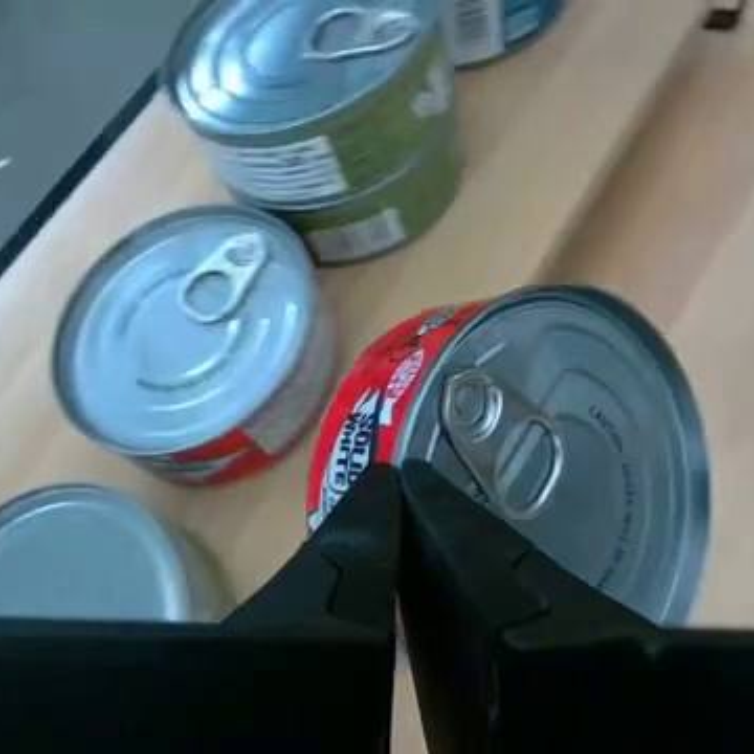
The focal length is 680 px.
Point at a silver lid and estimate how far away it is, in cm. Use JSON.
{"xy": [191, 344], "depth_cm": 19.7}
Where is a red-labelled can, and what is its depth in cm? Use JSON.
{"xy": [551, 472], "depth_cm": 13.1}
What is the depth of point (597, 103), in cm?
23.5
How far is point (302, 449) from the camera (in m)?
0.207
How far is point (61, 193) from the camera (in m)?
1.726
